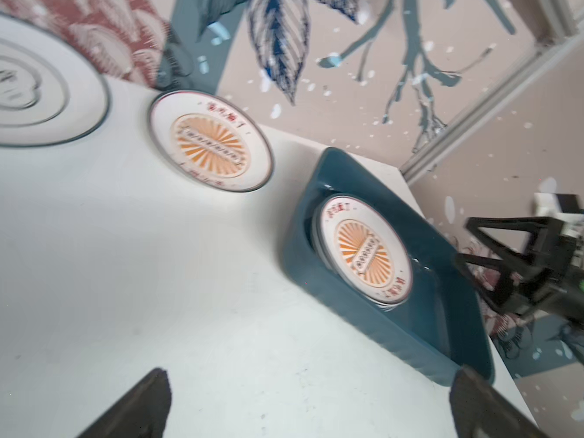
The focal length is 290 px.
For this image, determine the depth of the spot at pixel (416, 67). Tell me briefly. From where the picture was taken, the spot at pixel (416, 67) is about 55 centimetres away.
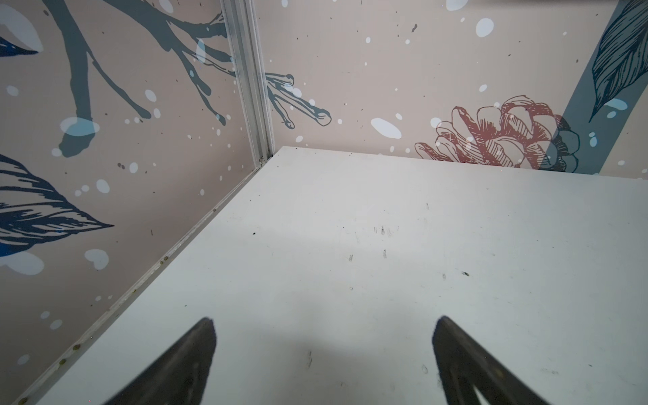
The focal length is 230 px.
For this image, determine the depth of the spot at pixel (474, 362). Tell me briefly. From where the picture was taken, the spot at pixel (474, 362) is about 7 centimetres away.
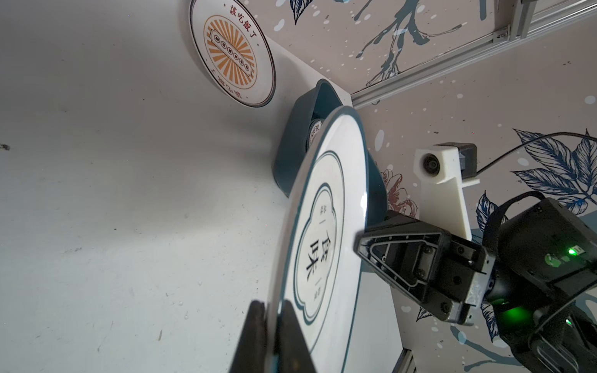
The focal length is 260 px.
For this image, determine the depth of the spot at pixel (112, 293). Tell me briefly. From where the picture was taken, the spot at pixel (112, 293) is about 21 centimetres away.
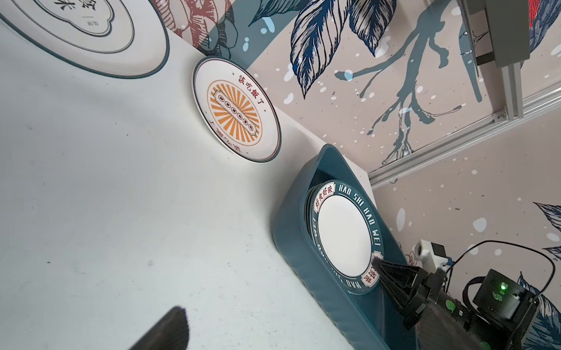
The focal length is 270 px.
For this image, determine the depth of the spot at pixel (67, 213). Tell me briefly. From where the picture was taken, the spot at pixel (67, 213) is about 23 centimetres away.
